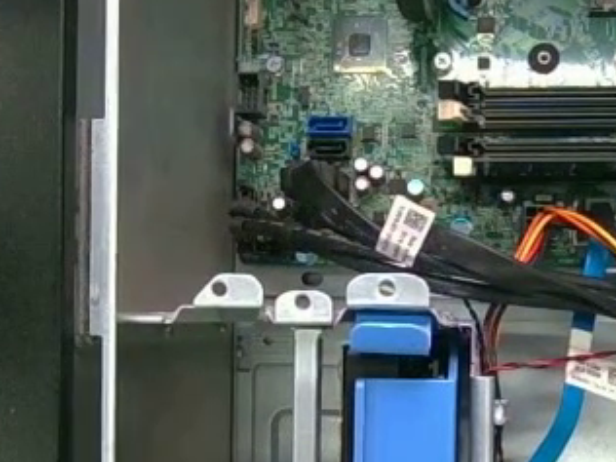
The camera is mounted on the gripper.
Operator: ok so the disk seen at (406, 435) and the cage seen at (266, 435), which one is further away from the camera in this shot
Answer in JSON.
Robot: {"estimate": "cage"}
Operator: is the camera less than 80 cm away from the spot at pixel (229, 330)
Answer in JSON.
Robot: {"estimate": true}
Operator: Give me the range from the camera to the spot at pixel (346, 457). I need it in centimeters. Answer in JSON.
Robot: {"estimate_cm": 16.2}
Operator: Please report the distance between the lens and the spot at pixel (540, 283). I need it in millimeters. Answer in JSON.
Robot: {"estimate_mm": 230}
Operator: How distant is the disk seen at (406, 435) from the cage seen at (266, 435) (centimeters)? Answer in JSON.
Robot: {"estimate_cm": 17.2}
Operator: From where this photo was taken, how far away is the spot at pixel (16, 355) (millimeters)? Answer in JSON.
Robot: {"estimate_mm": 160}
